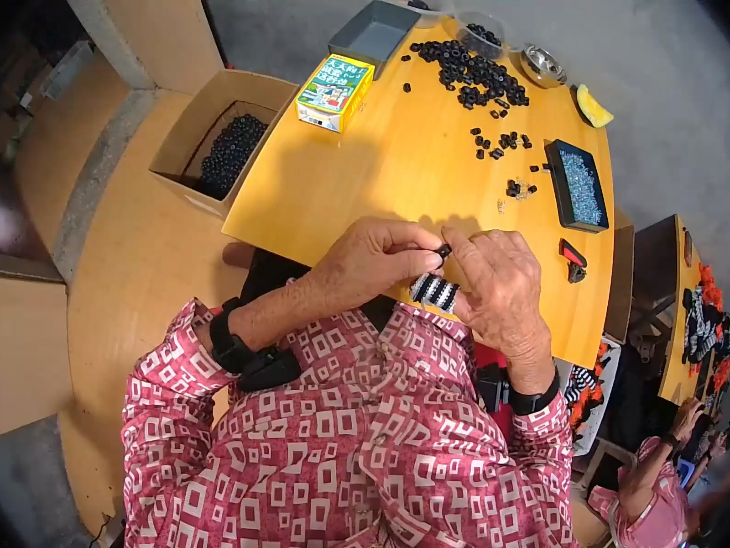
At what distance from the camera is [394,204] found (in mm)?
324

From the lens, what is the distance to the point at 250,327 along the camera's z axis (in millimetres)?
222

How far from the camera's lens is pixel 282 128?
0.313 m

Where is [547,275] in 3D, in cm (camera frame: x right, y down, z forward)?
(26.6, 0.1, 34.7)

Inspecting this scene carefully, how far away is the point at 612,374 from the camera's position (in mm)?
605

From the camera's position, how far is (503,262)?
21.8cm

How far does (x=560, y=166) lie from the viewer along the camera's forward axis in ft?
1.125

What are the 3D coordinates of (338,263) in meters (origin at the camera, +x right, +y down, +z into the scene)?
(-0.021, -0.008, 0.225)

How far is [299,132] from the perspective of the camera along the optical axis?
0.316 metres

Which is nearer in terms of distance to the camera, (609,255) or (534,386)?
(534,386)

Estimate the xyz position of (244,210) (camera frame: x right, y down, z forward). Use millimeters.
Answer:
(-136, -72, 293)

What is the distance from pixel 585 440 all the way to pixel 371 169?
1030mm

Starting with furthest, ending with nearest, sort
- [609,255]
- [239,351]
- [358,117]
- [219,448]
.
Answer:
[609,255]
[358,117]
[239,351]
[219,448]

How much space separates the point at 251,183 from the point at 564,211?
0.440m

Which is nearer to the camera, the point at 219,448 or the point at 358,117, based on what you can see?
the point at 219,448

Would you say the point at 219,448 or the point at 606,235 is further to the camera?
the point at 606,235

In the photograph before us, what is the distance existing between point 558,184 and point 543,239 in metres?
0.099

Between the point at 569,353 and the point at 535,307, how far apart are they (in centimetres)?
20.5

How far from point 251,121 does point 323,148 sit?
654 mm

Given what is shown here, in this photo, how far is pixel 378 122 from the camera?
0.333 m

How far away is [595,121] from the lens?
0.379 m

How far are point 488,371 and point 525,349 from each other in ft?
0.236

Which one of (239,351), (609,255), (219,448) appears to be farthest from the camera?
(609,255)
